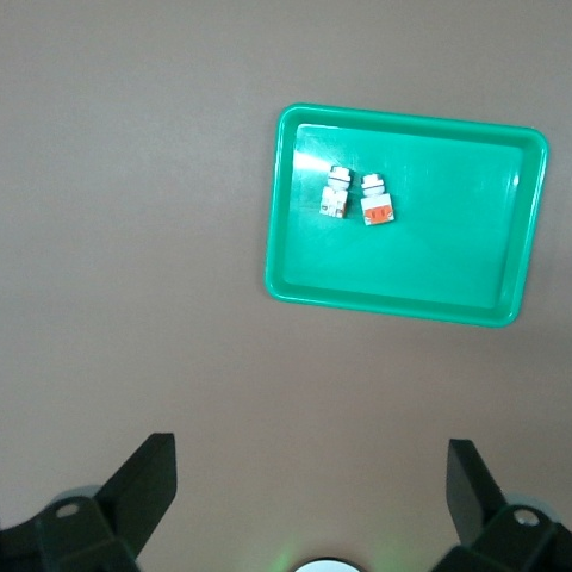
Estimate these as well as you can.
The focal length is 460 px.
Query: Left or right: in which direction does the tray at column 457, row 238 need to move to be horizontally centred, with the camera kept still?
Result: Left.
Query: I'm curious, is the tray at column 457, row 238 wider than 20 cm? Reply YES or NO.
Result: YES.
